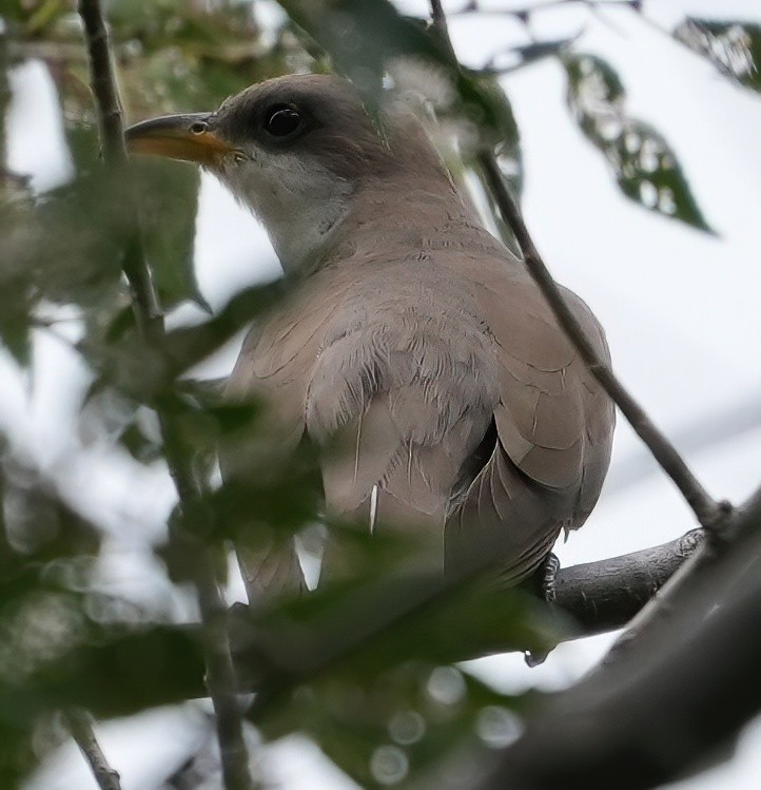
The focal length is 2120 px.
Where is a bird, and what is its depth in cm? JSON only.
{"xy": [399, 336], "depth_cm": 42.8}
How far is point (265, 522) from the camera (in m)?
0.246
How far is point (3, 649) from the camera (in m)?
0.232
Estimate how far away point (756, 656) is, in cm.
20.9
